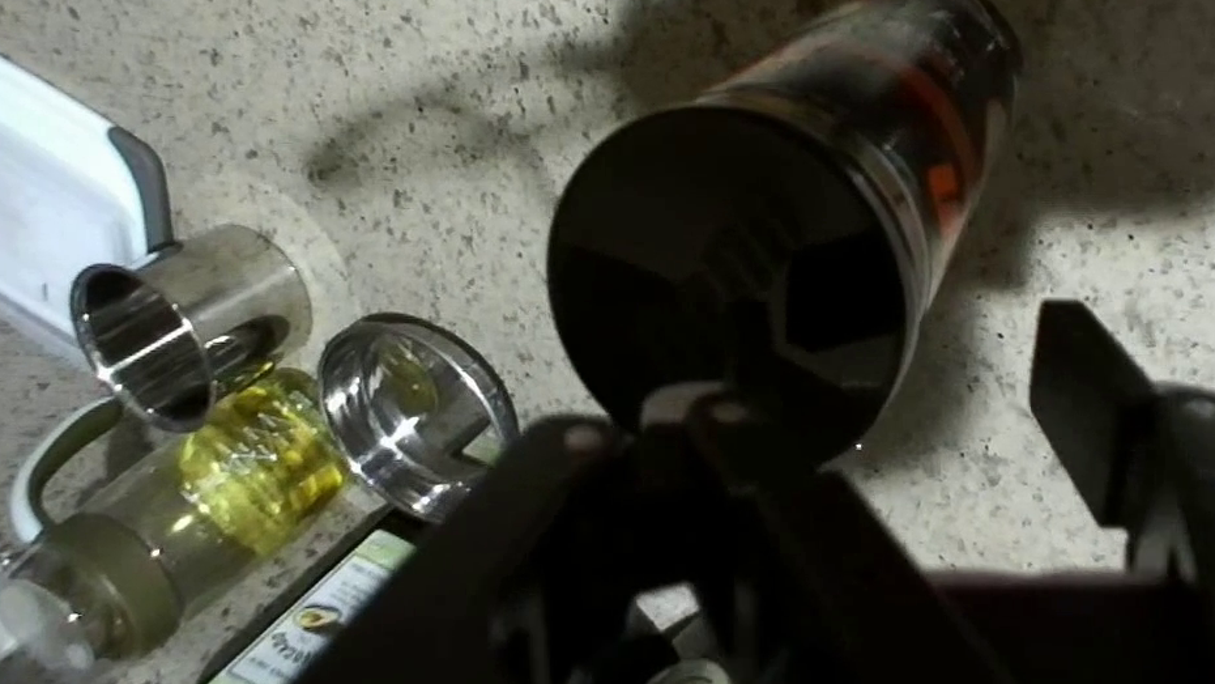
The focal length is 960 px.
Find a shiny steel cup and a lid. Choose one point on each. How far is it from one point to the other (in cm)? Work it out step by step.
Shiny steel cup: at (191, 319), depth ≈ 52.7 cm
Lid: at (412, 389), depth ≈ 56.1 cm
Offset across the image ≈ 11.8 cm
Depth offset = 56.1 − 52.7 = 3.4 cm
Distance = √(offset across the image² + depth offset²) = √(11.8² + 3.4²) = 12.3 cm
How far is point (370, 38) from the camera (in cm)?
48.4
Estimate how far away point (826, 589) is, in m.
0.086
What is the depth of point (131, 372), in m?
0.547
